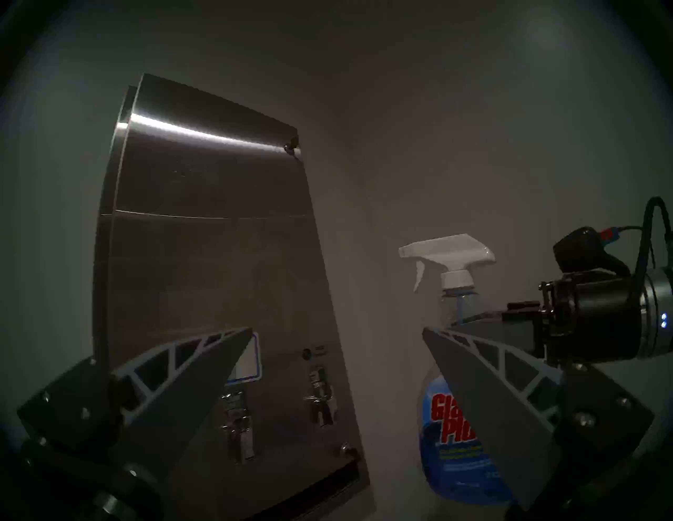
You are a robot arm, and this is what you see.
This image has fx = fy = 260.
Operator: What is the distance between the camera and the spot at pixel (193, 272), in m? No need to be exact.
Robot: 0.29
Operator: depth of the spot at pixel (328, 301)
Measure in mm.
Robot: 422
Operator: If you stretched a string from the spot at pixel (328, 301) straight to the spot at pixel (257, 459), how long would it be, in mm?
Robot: 239
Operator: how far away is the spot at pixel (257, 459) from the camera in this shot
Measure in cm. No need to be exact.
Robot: 27
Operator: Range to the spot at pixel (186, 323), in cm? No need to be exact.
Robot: 27
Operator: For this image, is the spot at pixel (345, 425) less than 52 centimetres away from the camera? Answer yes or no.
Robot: yes
